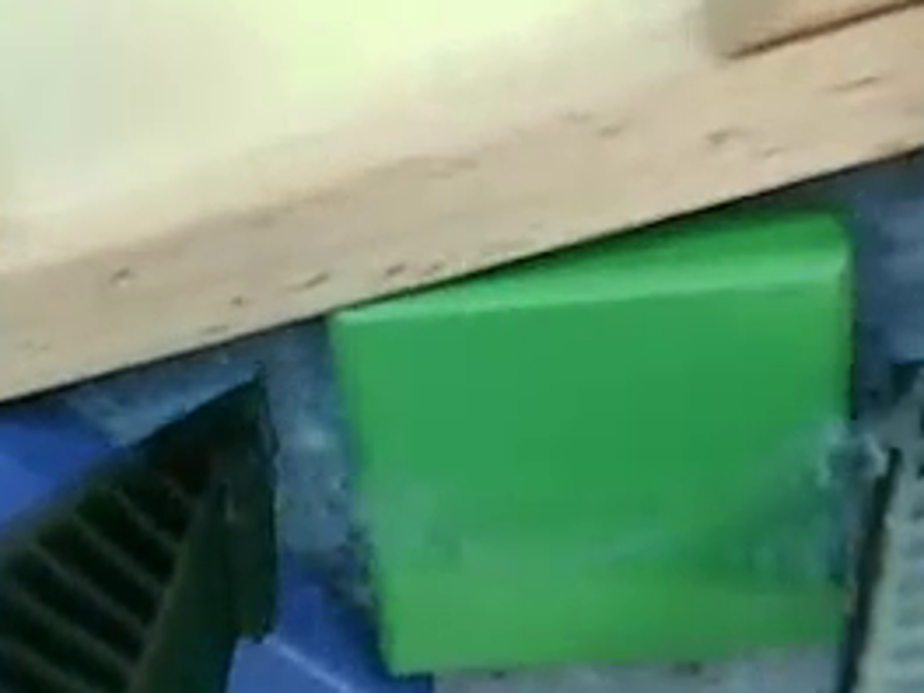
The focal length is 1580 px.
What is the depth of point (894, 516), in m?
0.102
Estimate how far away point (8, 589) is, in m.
0.099
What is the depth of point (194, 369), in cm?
11.8
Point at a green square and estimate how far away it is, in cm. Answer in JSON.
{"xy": [589, 425], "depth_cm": 10.8}
